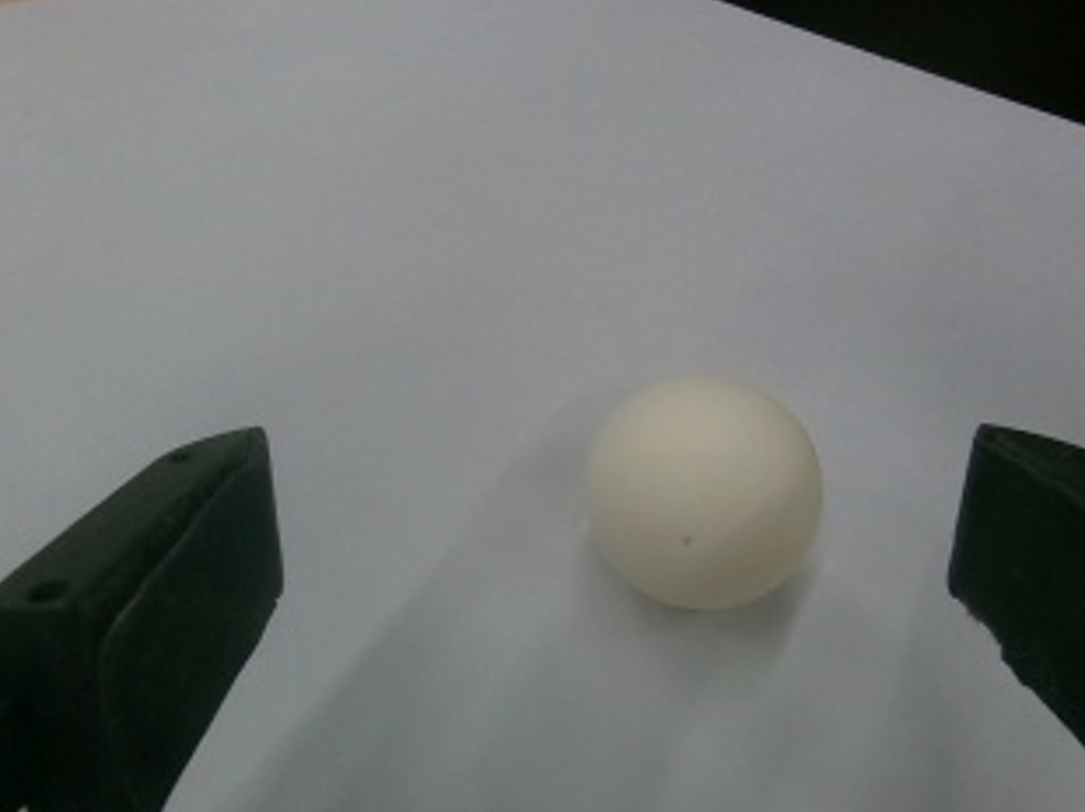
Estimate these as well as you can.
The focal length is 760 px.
### please estimate depth for the white ball
A. 18 cm B. 12 cm
B. 12 cm

### Is the white ball's width under 7.9 cm?
A. No B. Yes
B. Yes

